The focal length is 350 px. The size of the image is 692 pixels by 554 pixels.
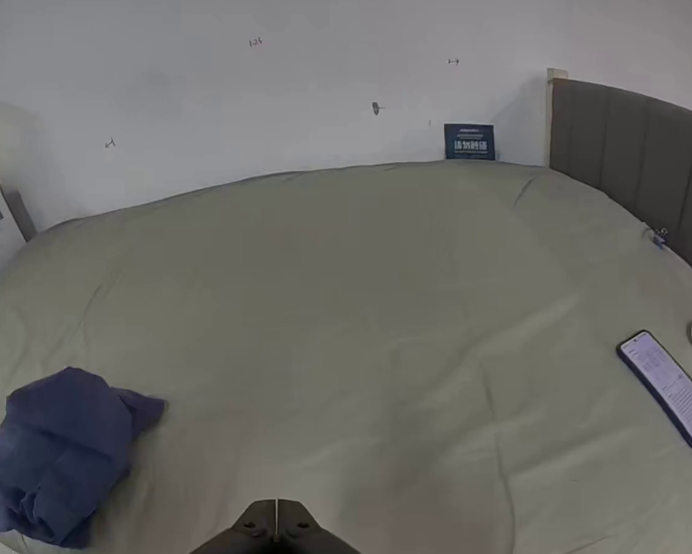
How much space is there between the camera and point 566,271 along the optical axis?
48.4 centimetres

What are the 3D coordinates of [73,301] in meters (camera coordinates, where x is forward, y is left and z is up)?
(0.543, 0.531, -0.024)

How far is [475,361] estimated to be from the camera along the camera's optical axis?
13.99 inches

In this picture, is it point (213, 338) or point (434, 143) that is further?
point (434, 143)

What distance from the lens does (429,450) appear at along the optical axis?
0.888 ft

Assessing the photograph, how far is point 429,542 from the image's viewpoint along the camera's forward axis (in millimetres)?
203

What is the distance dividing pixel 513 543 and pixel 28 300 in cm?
97.3

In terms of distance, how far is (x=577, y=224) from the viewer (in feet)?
2.003

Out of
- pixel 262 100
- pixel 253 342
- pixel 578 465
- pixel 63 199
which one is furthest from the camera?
pixel 63 199

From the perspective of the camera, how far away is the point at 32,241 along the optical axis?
1036 millimetres

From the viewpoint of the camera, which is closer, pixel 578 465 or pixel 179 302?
pixel 578 465

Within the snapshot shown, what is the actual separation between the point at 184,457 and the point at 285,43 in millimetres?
1159

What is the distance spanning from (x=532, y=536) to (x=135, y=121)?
4.836 feet

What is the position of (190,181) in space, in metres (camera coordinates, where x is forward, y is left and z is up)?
(1.190, 0.556, 0.377)

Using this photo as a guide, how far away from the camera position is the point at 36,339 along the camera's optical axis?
0.451 m

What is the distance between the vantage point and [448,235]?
0.606m

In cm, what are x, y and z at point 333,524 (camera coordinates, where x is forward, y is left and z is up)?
(21.9, 0.3, -18.5)

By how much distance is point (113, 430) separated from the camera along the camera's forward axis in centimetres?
24.6

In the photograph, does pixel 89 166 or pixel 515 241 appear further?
pixel 89 166

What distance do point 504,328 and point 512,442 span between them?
0.502ft

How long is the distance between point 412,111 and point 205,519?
1195 millimetres

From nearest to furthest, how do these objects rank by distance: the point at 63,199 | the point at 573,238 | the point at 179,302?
the point at 179,302, the point at 573,238, the point at 63,199

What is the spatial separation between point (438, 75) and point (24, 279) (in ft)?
4.605
